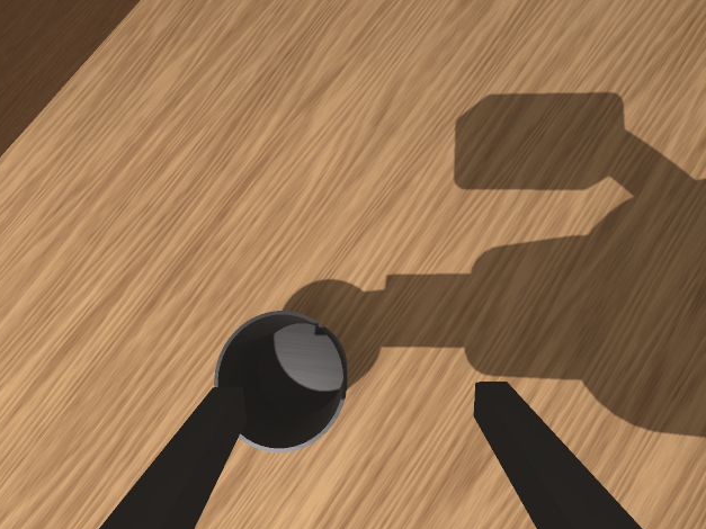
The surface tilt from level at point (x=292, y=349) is 0°.
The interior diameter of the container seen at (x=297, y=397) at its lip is 45 millimeters.
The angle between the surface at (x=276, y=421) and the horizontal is 85°.
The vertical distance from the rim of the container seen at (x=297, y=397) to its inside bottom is 33 millimeters.
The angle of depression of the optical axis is 78°.
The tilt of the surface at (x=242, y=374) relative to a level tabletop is 85°.
